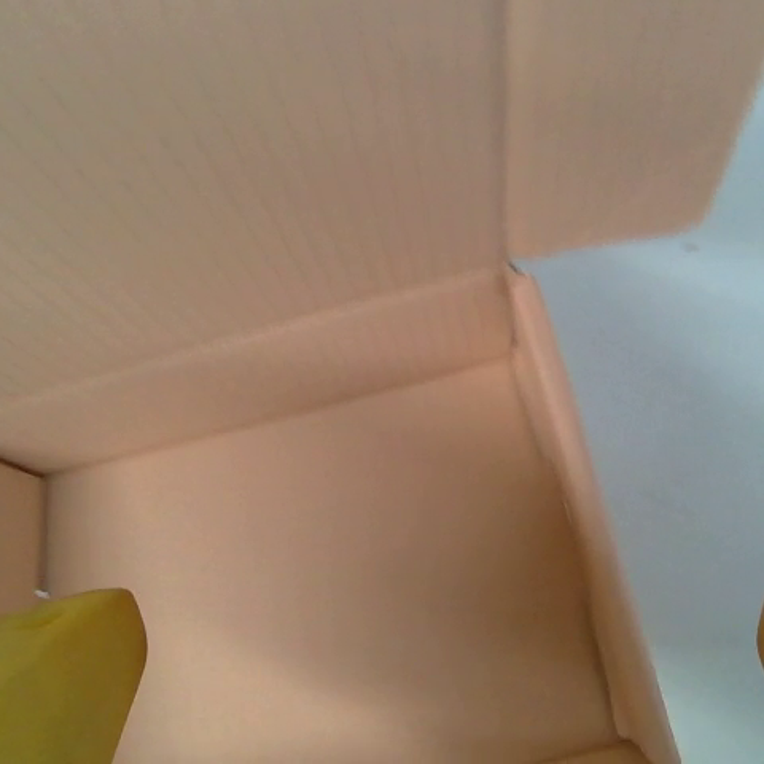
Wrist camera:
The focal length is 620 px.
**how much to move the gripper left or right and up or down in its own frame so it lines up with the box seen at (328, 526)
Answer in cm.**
left: 4 centimetres / down: 6 centimetres

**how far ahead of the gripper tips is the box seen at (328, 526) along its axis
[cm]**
10 centimetres

